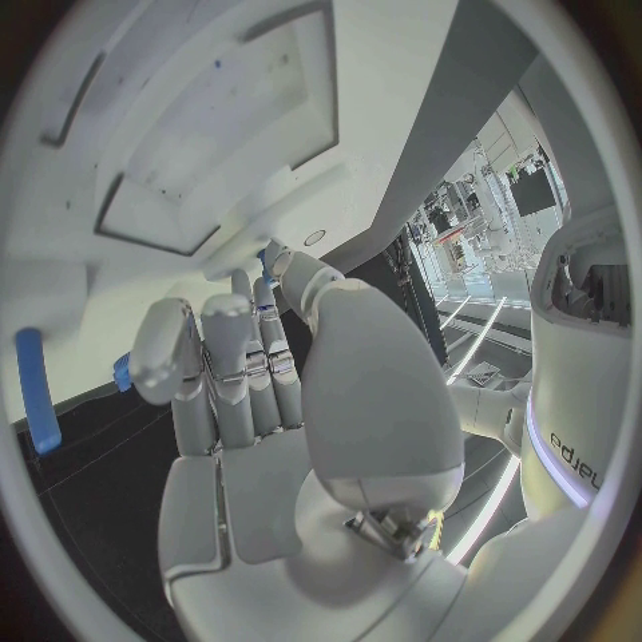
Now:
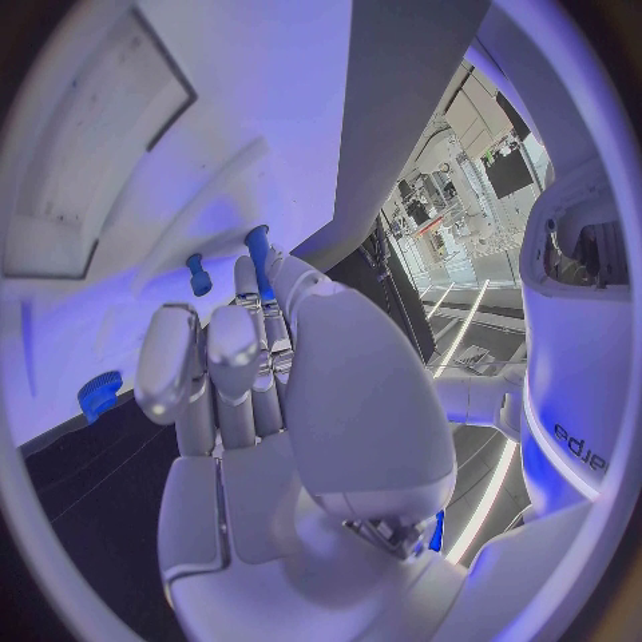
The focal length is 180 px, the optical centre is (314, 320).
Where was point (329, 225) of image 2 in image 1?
[366, 232]
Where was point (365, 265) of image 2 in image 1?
[387, 269]
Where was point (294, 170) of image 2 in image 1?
[355, 187]
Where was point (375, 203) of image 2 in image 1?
[407, 213]
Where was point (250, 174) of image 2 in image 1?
[324, 188]
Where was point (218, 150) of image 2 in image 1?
[310, 166]
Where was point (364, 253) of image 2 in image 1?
[387, 257]
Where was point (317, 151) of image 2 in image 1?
[375, 174]
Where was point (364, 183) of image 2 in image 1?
[401, 198]
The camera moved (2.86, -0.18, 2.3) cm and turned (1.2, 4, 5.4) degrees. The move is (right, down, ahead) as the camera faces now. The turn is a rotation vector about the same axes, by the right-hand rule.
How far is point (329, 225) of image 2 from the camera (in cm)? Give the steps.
Match in image 1: (366, 232)
Lens distortion: too large to triangulate
Estimated depth: about 24.9 cm
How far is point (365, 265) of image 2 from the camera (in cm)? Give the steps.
Match in image 1: (387, 269)
Lens distortion: too large to triangulate
Estimated depth: about 66.7 cm
